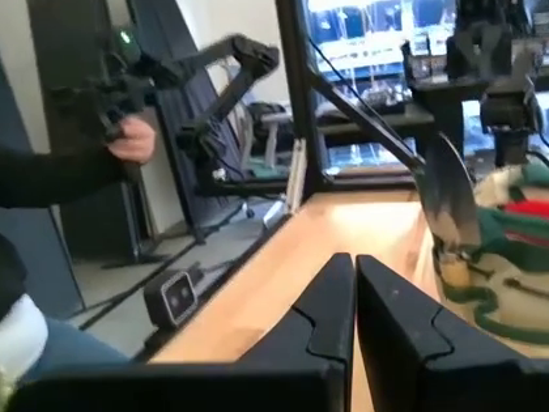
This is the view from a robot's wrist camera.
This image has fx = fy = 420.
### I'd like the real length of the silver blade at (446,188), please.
7.1 cm

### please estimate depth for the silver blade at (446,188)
27.2 cm

